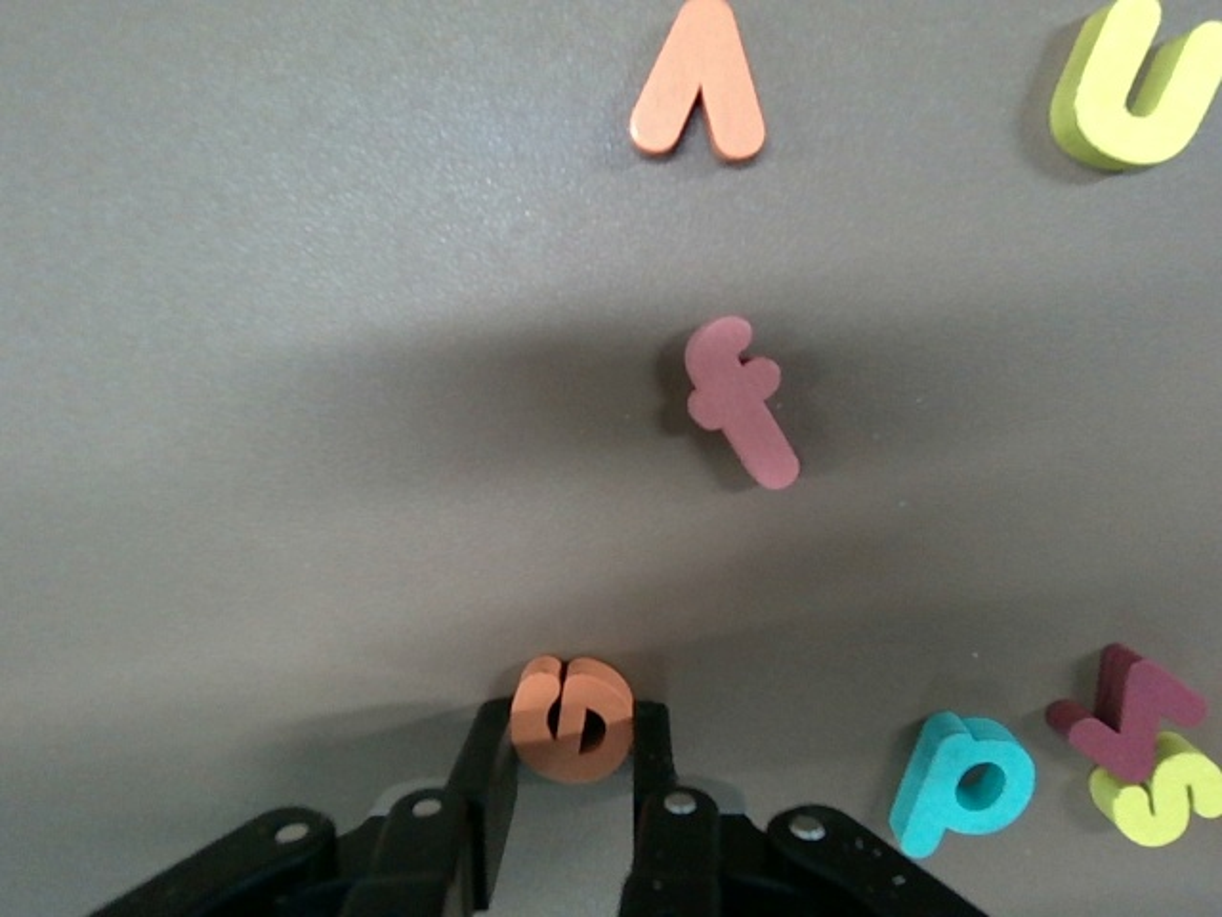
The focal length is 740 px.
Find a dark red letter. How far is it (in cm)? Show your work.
Position in the image: (743, 402)
Endpoints: (719, 320), (752, 479)
Size in pixels = sqrt((752 - 719)**2 + (479 - 320)**2) = 162 px
Actual size ~ 3.0 cm
Depth = focal length * actual size / size in pixels = 740 * 3.0 / 162 = 13.7 cm
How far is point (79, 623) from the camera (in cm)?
14.7
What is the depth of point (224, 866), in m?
0.10
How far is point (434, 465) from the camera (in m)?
0.14
